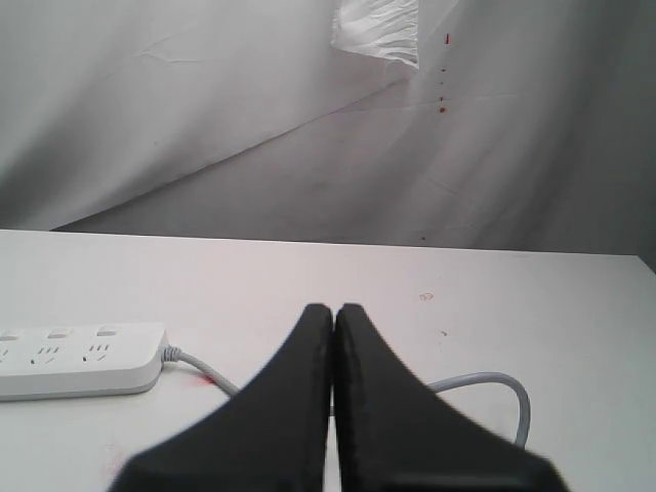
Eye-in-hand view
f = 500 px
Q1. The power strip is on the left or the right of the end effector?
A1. The answer is left.

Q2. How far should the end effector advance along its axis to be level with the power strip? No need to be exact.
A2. 257mm more.

